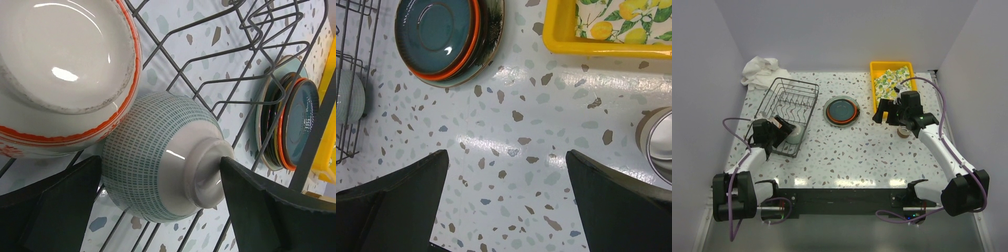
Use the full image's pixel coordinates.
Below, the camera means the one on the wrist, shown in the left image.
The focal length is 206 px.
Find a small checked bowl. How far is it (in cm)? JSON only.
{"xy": [149, 157], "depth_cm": 12.2}
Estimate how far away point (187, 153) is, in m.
0.126
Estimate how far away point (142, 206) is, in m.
0.128
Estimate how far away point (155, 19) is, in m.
0.187
